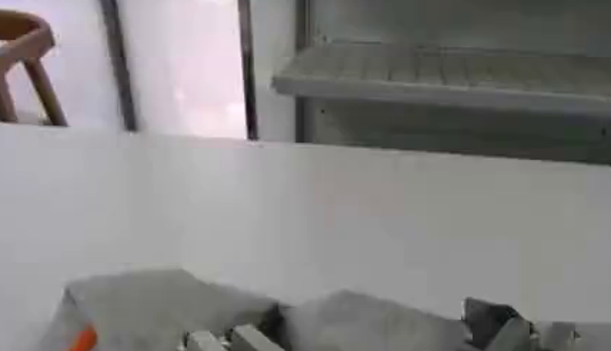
### What is the depth value of point (210, 102)? A rough figure will do.
6 feet

### what is distance of point (421, 146) to the camera
A rough figure will do.
4 feet

### Tell me the distance from the viewpoint to point (399, 16). A rough figure will do.
4 feet

### What distance is point (514, 130) from the camera at? A rough figure will do.
4 feet

### In terms of depth, which comes first from the camera: point (593, 287) or point (493, 173)?
Point (593, 287)

### Roughly how far is point (421, 146) from point (399, 16) in the actual scene? A rough figure will do.
1 foot

### how far point (210, 102) from point (514, 130)
A rough figure will do.
3 feet

